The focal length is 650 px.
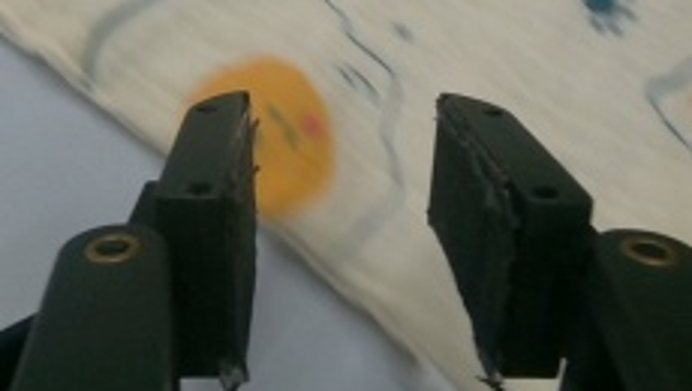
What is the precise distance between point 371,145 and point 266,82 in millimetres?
29

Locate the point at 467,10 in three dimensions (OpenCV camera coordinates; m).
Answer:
(0.031, -0.048, 0.168)

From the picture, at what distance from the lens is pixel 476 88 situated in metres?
0.16

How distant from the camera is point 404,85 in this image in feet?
0.51

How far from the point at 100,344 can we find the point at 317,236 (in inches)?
3.17

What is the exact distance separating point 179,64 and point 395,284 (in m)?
0.07

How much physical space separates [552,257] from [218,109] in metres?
0.05

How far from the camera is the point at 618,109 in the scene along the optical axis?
16.4 cm

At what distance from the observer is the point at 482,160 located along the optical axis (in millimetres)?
90

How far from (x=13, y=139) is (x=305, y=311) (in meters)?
0.07

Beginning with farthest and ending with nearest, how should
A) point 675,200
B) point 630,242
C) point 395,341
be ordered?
point 675,200, point 395,341, point 630,242

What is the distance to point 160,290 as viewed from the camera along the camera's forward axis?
68 millimetres

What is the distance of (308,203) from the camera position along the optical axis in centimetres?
14.1

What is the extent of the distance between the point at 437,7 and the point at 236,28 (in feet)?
0.17

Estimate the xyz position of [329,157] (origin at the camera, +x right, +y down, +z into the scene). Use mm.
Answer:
(-4, -9, 146)

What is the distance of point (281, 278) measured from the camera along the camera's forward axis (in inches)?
5.28

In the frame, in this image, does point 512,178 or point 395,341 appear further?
point 395,341

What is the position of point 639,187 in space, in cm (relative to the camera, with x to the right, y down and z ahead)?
(6.8, -0.2, 15.7)

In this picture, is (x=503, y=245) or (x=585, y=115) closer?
(x=503, y=245)

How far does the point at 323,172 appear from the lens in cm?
14.4

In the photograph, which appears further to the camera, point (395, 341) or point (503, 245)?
point (395, 341)

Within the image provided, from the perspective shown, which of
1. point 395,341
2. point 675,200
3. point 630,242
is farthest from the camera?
point 675,200

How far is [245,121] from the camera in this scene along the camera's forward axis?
101mm
